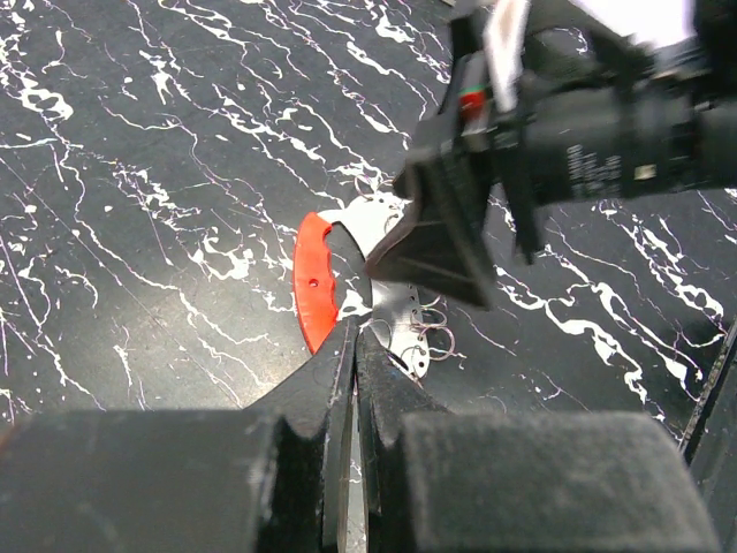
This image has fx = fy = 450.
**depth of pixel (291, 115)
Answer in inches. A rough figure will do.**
15 in

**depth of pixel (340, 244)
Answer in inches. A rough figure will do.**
13 in

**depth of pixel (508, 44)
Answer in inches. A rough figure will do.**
6 in

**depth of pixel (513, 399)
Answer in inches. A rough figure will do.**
12 in

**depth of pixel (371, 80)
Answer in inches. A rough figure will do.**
17 in

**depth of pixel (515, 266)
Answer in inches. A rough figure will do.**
14 in

